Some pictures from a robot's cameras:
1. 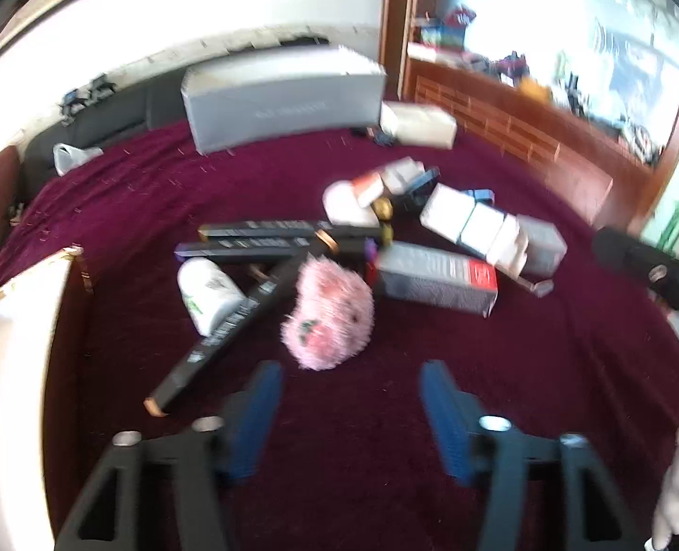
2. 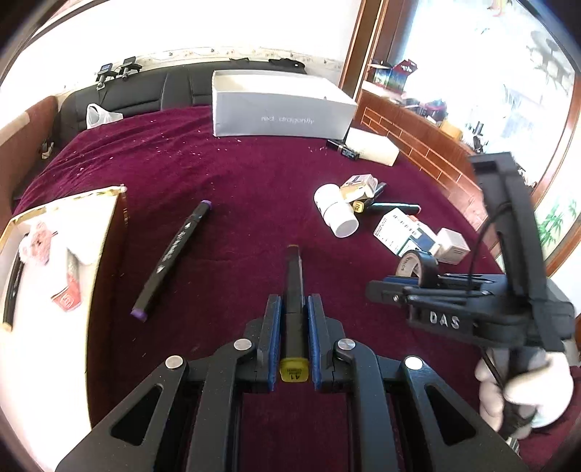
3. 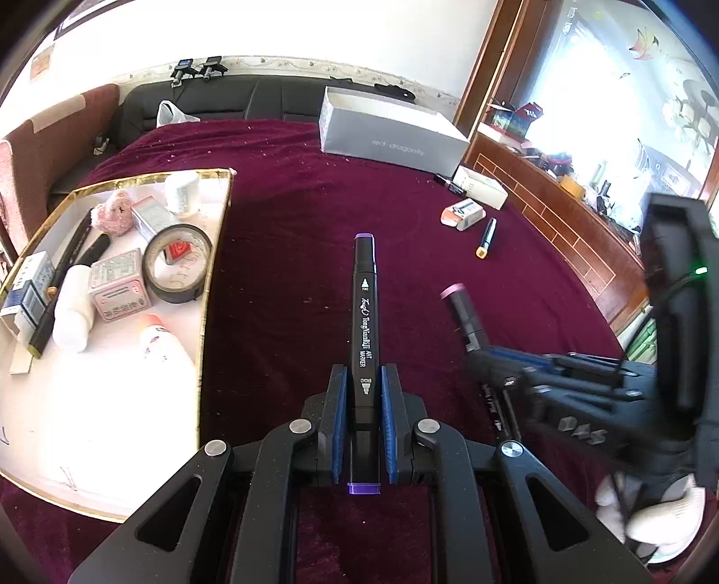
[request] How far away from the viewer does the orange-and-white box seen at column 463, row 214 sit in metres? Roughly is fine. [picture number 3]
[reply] 0.37 metres
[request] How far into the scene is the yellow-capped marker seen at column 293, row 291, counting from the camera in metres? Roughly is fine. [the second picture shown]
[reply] 0.12 metres
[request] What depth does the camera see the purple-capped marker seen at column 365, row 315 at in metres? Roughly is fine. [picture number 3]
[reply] 0.13 metres
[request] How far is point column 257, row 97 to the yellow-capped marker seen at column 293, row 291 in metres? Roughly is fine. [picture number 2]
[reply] 0.35 metres
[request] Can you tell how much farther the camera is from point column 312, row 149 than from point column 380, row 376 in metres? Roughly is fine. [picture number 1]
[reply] 0.20 metres
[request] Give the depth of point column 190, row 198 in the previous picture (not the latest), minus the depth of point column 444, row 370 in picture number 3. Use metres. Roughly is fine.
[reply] 0.05 metres
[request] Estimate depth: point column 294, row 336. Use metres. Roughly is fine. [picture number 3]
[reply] 0.18 metres
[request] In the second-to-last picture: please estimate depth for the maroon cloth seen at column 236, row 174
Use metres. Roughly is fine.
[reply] 0.29 metres
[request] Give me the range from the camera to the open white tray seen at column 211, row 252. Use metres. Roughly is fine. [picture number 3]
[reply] 0.16 metres
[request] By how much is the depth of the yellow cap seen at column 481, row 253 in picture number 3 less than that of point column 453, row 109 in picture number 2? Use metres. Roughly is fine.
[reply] 0.41 metres
